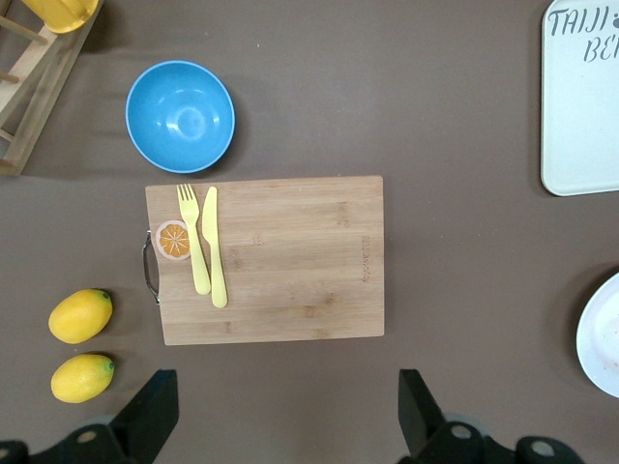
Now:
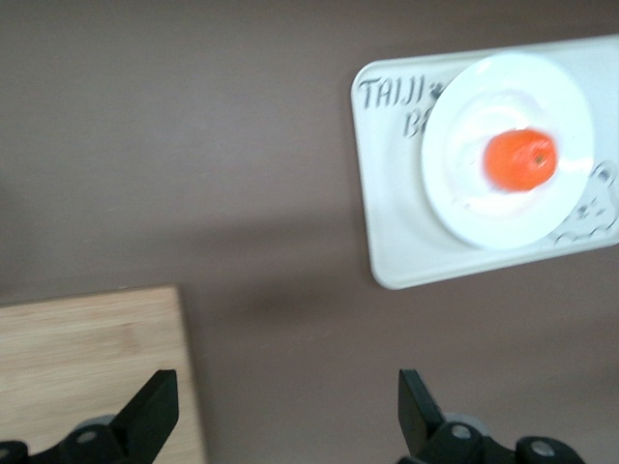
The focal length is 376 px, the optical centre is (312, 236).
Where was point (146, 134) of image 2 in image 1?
[373, 52]
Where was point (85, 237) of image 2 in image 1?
[318, 132]
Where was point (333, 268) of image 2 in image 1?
[506, 174]
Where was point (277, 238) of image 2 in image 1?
[463, 144]
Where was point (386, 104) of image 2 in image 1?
[571, 31]
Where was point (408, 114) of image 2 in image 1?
[590, 40]
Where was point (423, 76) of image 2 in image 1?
[607, 7]
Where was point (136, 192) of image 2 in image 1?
[360, 99]
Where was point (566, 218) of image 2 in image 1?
out of view
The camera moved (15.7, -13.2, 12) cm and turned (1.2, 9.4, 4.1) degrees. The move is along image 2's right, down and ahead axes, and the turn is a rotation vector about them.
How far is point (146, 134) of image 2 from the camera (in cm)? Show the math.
In image 1: (373, 52)
Lens distortion: small
Without the rotation = (373, 52) rotated by (-1.2, -9.4, -4.1) degrees = (298, 62)
Shift in x = 298 - 146 = 152 px
Pixels from centre = 298 - 312 = -14 px
Depth = (focal length · move right - pixels from centre · move ahead) / shift = (376 · 15.7 - (-14) · 12) / 152 = (5903.2 - (-168)) / 152 = 6071.2 / 152 = 39.9 cm
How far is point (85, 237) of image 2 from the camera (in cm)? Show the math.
In image 1: (318, 132)
Lens distortion: small
Without the rotation = (318, 132) rotated by (-1.2, -9.4, -4.1) degrees = (249, 141)
Shift in x = 249 - 85 = 164 px
Pixels from centre = 249 - 312 = -63 px
Depth = (focal length · move right - pixels from centre · move ahead) / shift = (376 · 15.7 - (-63) · 12) / 164 = (5903.2 - (-756)) / 164 = 6659.2 / 164 = 40.6 cm
